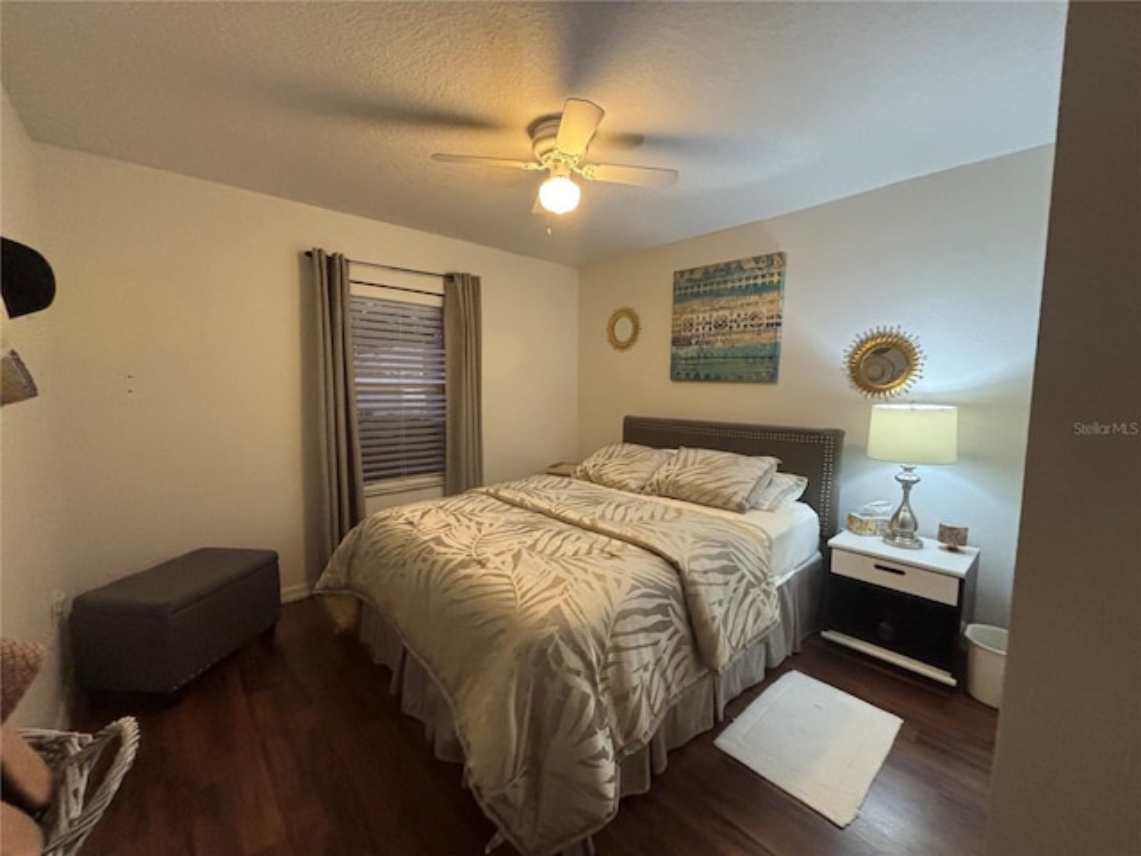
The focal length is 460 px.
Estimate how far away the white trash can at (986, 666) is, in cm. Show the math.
Opposite edges: (987, 624), (979, 702)
True span ≈ 34.2 cm
Span in the image = √((987 - 979)² + (702 - 624)²) = 78 px
Depth = focal length · true span / span in the image = 460 · 34.2 / 78 = 201.7 cm
